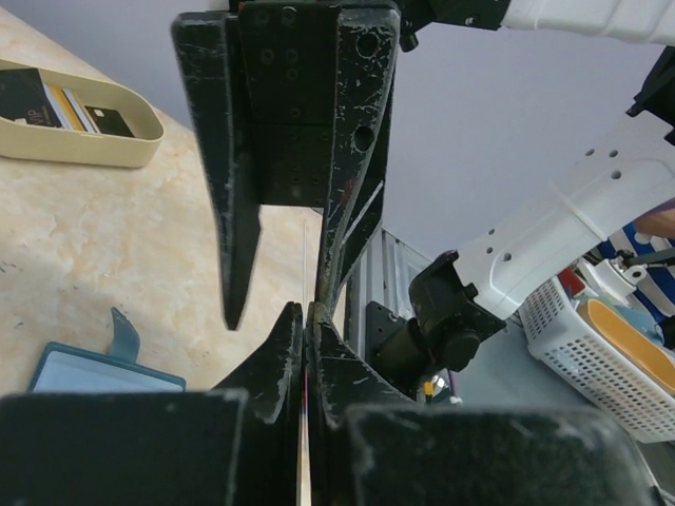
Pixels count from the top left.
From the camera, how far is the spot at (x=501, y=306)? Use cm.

About 42.1 cm.

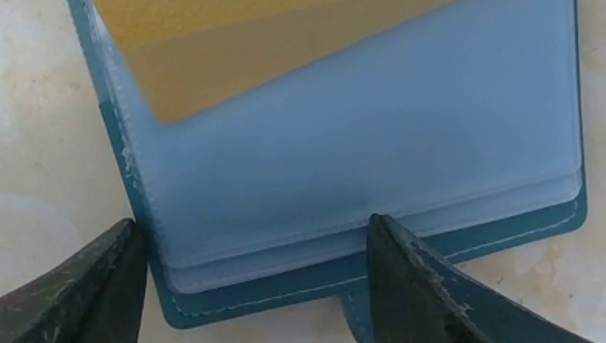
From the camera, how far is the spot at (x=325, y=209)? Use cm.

About 14.7 cm.

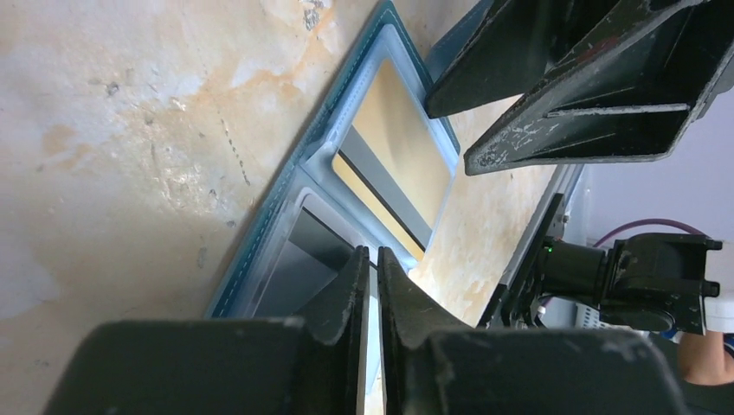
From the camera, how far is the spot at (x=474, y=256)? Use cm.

About 28.5 cm.

